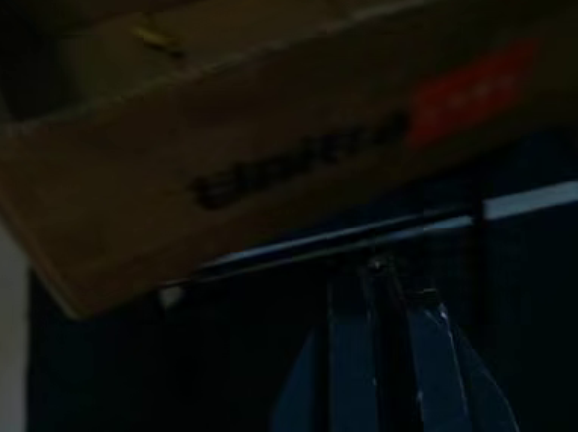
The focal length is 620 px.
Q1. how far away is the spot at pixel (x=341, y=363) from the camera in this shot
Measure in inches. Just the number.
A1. 3.1

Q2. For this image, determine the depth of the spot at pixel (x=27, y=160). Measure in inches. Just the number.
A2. 10.9

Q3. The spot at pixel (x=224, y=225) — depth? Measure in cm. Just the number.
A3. 38.9

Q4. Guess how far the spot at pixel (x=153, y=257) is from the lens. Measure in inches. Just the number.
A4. 15.0

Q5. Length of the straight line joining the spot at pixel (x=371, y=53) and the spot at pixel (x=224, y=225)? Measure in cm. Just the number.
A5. 14.0

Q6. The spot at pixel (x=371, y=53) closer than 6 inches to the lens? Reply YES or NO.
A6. NO.

